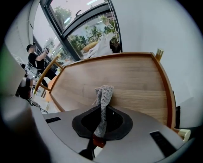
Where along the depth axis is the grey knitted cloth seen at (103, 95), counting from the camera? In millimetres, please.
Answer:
95
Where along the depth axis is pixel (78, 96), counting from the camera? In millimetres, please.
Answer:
152
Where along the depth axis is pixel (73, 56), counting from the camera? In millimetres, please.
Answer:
799
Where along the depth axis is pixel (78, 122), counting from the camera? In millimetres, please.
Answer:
45
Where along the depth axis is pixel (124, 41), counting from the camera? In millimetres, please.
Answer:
243
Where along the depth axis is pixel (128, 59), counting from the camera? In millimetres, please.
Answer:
162
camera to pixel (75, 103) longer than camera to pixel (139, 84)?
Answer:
Yes.
